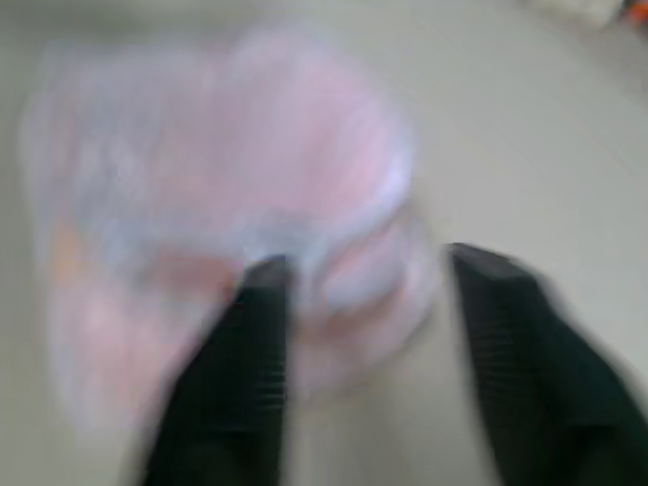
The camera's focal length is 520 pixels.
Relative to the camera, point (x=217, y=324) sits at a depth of 74 millimetres.
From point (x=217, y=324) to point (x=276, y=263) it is 23 millimetres.
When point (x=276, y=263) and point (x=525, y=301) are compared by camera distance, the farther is point (x=276, y=263).
